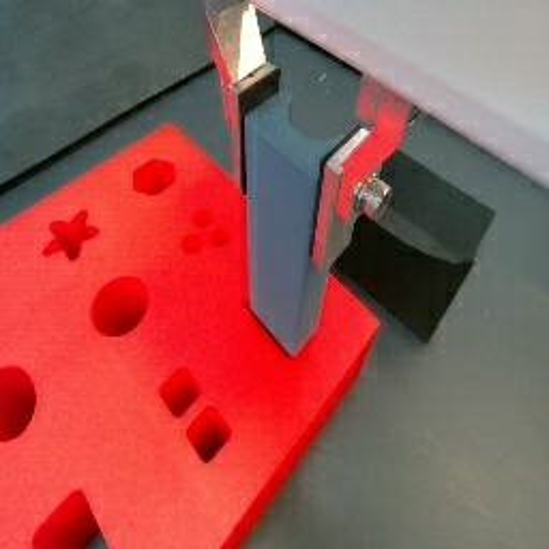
> please estimate depth for the surface at (318, 26)
Tell me briefly.
Looks like 8.0 cm.
> Relative to the camera, is the surface at (24, 483) farther off than the surface at (434, 211)?
No
> Camera-to-surface at (436, 432) range? Tell me briefly.
About 22.5 cm from the camera.
